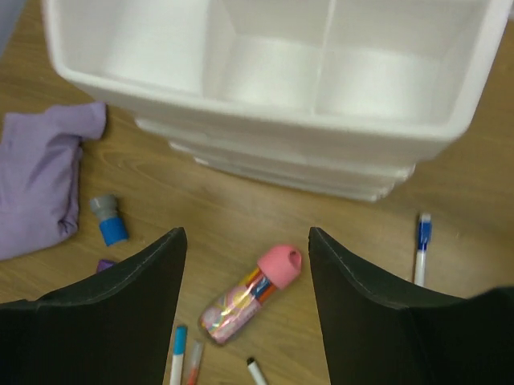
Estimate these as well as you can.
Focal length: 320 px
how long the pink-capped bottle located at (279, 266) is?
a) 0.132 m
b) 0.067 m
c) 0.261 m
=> a
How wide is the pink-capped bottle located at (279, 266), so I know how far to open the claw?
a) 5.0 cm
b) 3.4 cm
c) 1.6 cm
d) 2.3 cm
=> b
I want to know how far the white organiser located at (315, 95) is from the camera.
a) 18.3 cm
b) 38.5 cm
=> a
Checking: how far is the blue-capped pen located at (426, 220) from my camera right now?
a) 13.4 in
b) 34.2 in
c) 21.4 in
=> a
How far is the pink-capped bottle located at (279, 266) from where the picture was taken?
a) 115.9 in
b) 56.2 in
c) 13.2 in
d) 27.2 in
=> c
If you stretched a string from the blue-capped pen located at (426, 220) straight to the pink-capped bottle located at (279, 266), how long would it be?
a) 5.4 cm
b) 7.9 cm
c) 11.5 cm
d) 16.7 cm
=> d
